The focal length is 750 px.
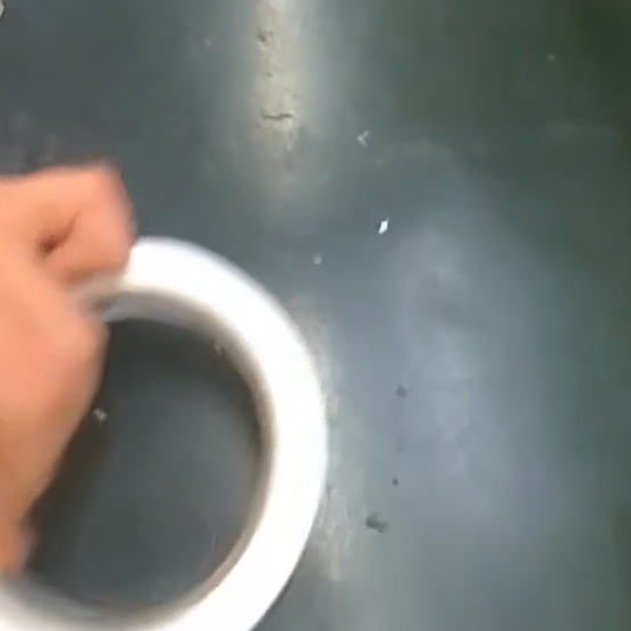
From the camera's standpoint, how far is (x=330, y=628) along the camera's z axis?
24.7cm

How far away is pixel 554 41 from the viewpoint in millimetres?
307

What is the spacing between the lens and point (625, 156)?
0.952ft

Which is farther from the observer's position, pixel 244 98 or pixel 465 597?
pixel 244 98

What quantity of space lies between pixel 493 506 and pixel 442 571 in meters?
0.025

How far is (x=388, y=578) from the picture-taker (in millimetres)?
251

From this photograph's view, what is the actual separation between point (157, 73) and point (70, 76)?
36mm

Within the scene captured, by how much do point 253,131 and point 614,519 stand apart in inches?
7.07

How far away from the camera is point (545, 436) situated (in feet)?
0.877

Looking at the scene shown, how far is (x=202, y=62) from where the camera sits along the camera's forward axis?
11.77 inches

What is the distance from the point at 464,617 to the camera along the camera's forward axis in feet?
0.820

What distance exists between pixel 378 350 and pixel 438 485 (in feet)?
0.150

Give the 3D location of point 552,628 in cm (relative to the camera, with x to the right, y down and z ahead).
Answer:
(6.8, 8.5, 25.1)

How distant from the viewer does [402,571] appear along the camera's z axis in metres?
0.252

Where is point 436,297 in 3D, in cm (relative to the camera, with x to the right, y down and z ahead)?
(4.3, -1.0, 27.7)

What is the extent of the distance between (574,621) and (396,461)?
65mm

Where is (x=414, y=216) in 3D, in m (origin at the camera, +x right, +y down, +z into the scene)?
(0.037, -0.040, 0.283)

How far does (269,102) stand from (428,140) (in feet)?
0.215

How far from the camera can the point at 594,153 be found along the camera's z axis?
0.291 meters
